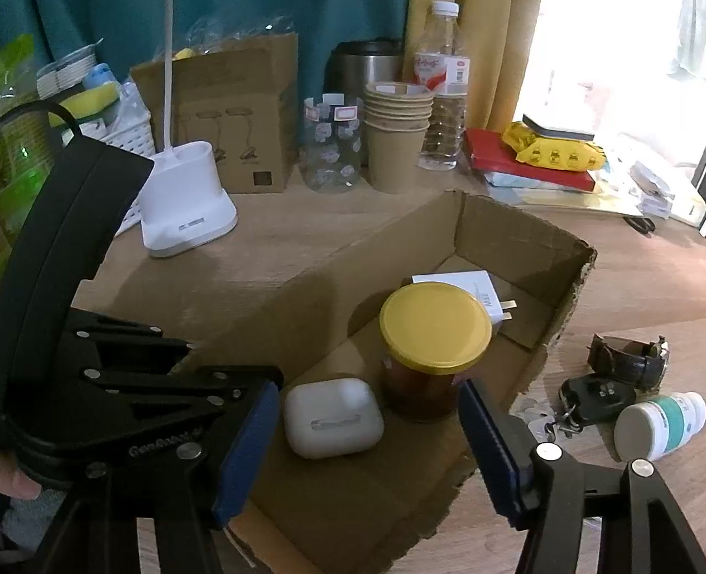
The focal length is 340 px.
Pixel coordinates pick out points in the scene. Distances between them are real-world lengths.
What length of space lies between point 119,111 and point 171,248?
17.1cm

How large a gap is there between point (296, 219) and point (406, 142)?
138 millimetres

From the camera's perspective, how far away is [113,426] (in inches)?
3.18

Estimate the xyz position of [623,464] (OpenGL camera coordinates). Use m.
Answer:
(0.181, -0.119, -0.155)

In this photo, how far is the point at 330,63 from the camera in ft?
1.227

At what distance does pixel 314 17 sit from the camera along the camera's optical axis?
33.4cm

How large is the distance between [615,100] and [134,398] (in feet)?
8.104

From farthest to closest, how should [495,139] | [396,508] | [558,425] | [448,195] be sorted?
1. [495,139]
2. [448,195]
3. [558,425]
4. [396,508]

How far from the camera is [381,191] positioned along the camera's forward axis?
1.262 ft

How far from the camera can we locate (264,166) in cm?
35.9

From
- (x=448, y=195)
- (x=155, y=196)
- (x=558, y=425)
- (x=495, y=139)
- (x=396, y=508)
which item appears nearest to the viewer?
(x=396, y=508)

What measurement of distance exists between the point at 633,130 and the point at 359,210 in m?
2.384

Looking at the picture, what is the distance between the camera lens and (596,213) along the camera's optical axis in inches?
14.42

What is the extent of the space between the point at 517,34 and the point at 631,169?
0.254 metres

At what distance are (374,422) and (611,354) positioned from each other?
162mm

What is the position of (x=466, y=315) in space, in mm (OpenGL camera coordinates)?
(57, -14, -167)

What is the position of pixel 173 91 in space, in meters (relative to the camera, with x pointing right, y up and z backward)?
(-0.190, 0.204, -0.283)

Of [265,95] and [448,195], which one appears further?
[265,95]

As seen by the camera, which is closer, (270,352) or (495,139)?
(270,352)

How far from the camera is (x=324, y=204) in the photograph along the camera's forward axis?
1.199ft

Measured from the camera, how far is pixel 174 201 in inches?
12.23

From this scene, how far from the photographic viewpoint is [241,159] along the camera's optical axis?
13.93 inches

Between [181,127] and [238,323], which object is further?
[181,127]
